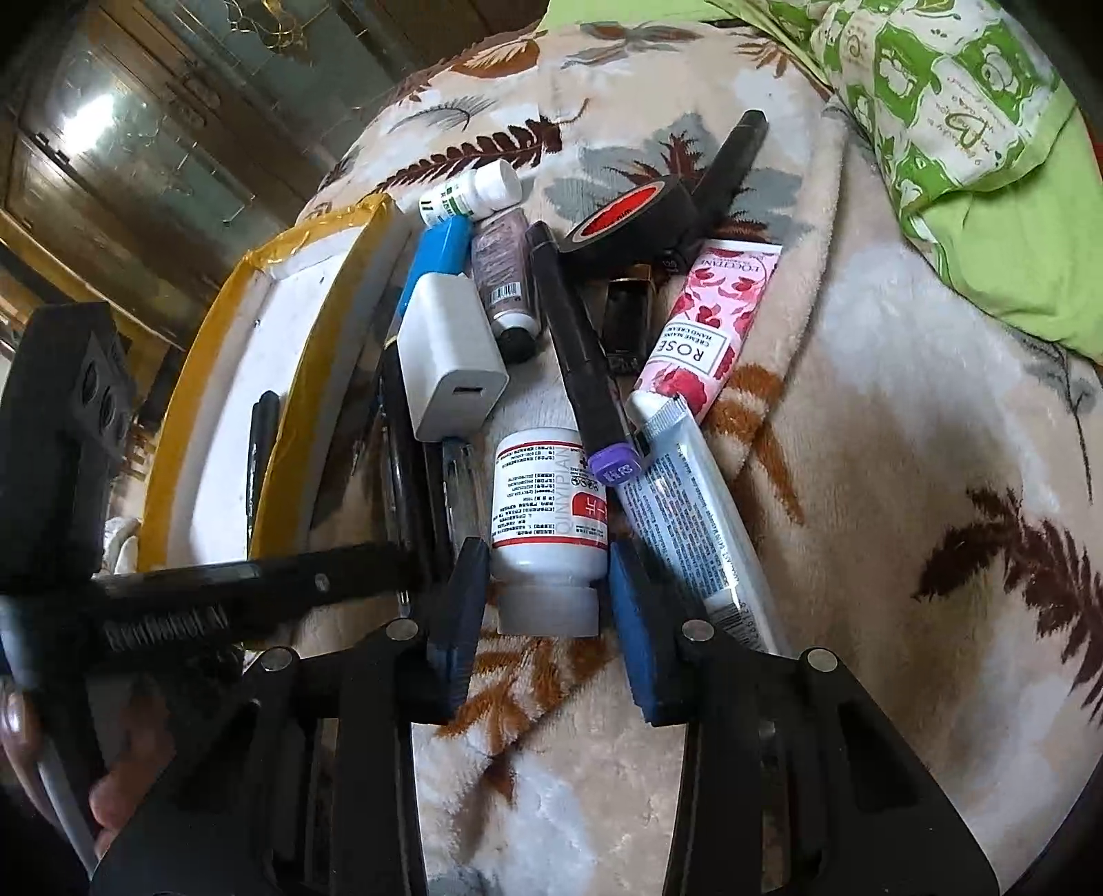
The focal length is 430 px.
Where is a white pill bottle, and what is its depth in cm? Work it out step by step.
Position in the image: (549, 517)
Opposite edges: (549, 427), (549, 636)
Size in pixels = 636 - 427 = 209 px
True size ≈ 5.9 cm
Distance from the camera = focal length * true size / size in pixels = 430 * 5.9 / 209 = 12.1 cm
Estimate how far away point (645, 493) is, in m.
0.119
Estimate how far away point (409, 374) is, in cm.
16.9
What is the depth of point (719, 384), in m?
0.125
